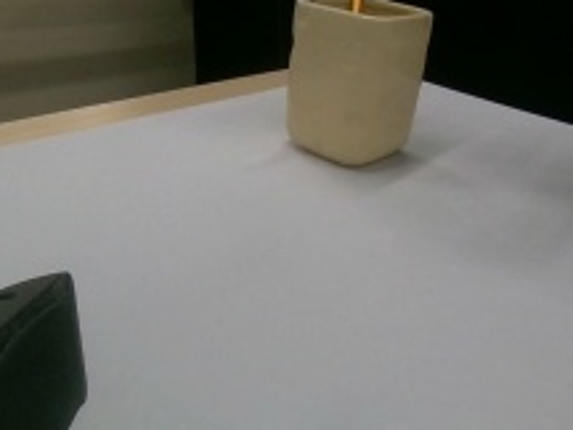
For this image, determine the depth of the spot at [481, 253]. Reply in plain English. Somewhere near 13.6 inches.
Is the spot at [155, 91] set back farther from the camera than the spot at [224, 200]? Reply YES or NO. YES.
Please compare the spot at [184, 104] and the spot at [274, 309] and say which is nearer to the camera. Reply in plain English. The spot at [274, 309] is in front.
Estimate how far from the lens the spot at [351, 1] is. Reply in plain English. Maybe 18.5 inches.
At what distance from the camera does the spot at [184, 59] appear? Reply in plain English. 75.6 inches from the camera.
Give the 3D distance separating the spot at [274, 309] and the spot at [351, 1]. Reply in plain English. Roughly 11.5 inches in a straight line.
